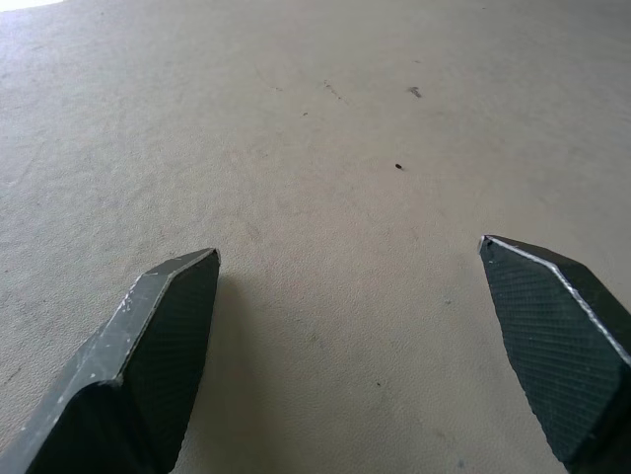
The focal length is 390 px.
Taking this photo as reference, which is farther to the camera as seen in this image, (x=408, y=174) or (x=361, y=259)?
(x=408, y=174)

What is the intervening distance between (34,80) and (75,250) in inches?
3.54

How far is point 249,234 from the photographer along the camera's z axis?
11.1cm

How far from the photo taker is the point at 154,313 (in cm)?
6.7

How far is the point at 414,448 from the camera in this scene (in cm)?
8.0

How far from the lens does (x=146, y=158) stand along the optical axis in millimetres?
127

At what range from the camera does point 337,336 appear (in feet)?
0.305

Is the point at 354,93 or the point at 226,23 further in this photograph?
the point at 226,23

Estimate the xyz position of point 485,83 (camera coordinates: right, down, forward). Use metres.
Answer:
(0.078, -0.072, 0.178)

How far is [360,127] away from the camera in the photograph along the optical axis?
0.149 m

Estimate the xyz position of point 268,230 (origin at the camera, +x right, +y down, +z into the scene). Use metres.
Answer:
(-0.014, -0.002, 0.112)

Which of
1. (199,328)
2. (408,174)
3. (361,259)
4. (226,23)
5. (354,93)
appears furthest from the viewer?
(226,23)

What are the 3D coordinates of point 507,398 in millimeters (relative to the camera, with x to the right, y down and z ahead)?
(43, 36, 87)

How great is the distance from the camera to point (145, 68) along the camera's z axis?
0.160m

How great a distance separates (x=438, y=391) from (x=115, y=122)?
134 millimetres

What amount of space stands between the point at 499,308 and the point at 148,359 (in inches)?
3.14

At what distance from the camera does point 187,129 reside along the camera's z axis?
0.138 metres

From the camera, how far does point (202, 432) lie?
3.07 inches

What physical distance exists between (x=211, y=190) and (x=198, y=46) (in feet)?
0.309

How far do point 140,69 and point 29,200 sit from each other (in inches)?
3.00

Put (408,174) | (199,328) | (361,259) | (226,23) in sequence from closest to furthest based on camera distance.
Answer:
(199,328) → (361,259) → (408,174) → (226,23)

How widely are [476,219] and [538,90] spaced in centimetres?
10.4
